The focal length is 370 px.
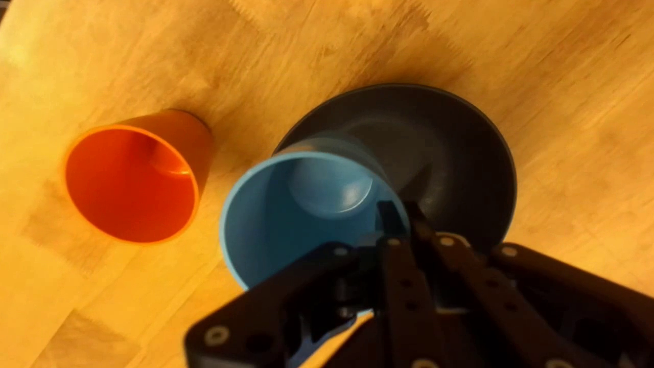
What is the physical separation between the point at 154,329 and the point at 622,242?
0.449m

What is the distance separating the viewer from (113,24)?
0.844 ft

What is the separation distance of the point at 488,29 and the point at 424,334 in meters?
0.252

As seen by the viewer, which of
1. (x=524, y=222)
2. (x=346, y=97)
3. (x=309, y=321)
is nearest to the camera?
(x=309, y=321)

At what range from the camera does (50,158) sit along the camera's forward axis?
0.296 meters

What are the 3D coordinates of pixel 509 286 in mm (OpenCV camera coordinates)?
(47, 26, 97)

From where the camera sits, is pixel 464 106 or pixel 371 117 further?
pixel 371 117

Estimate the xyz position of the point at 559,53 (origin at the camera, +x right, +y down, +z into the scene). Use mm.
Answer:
(168, -96, 272)

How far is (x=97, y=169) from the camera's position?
23.9cm

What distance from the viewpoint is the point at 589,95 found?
0.285 meters

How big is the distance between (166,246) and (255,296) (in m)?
0.266

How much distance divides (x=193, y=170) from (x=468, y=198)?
0.648 ft

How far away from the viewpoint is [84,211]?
225 millimetres

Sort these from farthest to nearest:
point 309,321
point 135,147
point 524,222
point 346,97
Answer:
point 524,222, point 135,147, point 346,97, point 309,321

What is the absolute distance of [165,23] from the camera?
0.846ft

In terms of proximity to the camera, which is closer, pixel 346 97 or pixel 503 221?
pixel 346 97

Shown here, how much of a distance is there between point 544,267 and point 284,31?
0.221m

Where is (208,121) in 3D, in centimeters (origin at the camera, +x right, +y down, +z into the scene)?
(-9.2, -5.0, 28.7)

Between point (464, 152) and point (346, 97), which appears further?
point (464, 152)

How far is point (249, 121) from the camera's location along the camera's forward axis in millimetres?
288

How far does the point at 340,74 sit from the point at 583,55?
0.177 metres

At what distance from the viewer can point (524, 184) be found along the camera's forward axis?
1.034 feet

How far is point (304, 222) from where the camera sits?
22.7 centimetres
